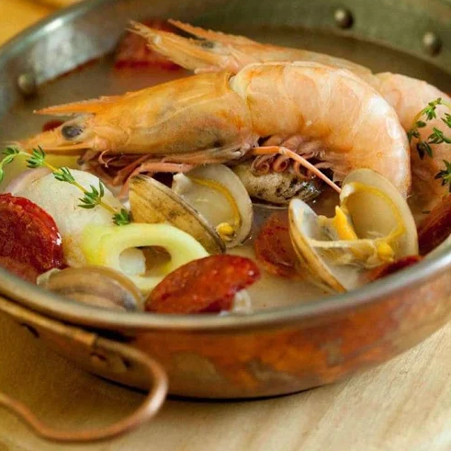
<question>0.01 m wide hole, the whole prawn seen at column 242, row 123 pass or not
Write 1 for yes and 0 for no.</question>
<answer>0</answer>
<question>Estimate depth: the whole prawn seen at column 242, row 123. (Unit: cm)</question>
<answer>48.6 cm</answer>
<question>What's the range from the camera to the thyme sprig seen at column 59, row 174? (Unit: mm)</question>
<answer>456 mm</answer>
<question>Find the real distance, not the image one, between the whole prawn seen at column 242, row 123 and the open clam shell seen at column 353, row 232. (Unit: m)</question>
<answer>0.065 m</answer>
